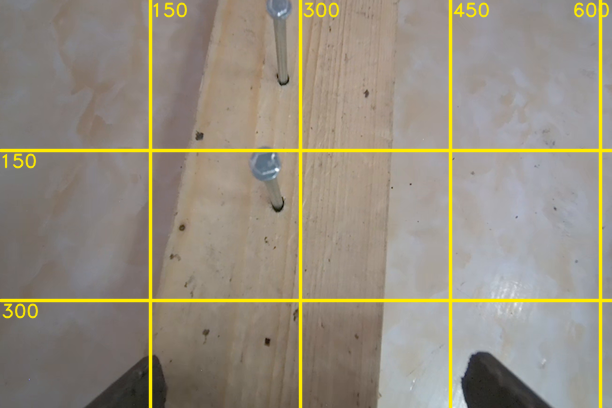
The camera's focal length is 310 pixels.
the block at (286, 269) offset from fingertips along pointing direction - 3 cm
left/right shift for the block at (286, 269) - left 1 cm
